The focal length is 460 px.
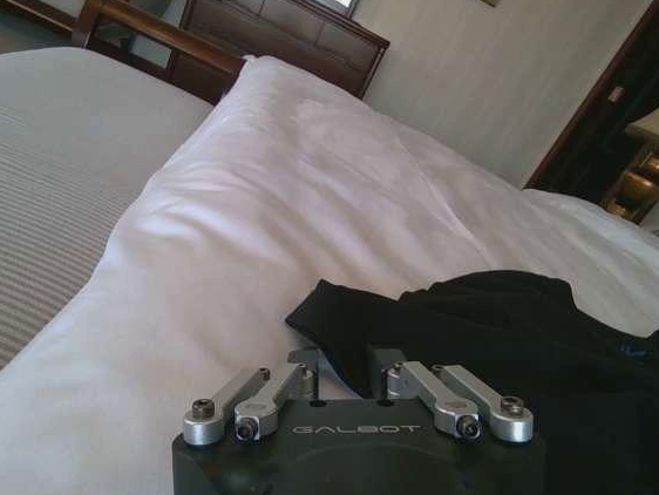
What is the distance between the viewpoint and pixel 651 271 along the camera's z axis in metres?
1.093

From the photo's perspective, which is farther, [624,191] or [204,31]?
[204,31]

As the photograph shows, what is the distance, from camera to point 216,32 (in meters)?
2.632

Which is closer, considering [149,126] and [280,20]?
[149,126]

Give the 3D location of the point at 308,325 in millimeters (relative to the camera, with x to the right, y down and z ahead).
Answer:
(-10, 38, 226)

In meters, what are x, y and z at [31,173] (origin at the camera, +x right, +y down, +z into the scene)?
(-0.383, -0.096, 0.581)

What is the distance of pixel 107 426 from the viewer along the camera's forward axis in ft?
0.498

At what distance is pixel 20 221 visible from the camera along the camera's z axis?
0.492m

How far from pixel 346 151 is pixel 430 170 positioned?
187 mm

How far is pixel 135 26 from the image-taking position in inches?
51.05

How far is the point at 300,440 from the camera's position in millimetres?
119

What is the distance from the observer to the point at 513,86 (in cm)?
335.8

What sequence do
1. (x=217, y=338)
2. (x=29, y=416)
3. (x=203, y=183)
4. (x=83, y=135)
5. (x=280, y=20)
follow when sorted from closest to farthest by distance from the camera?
(x=29, y=416), (x=217, y=338), (x=203, y=183), (x=83, y=135), (x=280, y=20)

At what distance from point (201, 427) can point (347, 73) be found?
288.6 centimetres

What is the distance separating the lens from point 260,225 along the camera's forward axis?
320 mm

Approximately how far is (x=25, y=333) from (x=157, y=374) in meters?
0.279

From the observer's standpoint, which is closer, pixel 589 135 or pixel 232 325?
pixel 232 325

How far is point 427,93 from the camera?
3.343m

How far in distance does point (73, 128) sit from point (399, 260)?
2.073 ft

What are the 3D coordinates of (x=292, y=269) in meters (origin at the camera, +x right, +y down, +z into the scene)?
(-0.023, 0.013, 0.284)

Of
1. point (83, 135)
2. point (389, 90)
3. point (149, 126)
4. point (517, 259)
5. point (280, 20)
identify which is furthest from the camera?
point (389, 90)

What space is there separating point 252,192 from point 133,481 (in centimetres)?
25.7

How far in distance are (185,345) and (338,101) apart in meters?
1.014
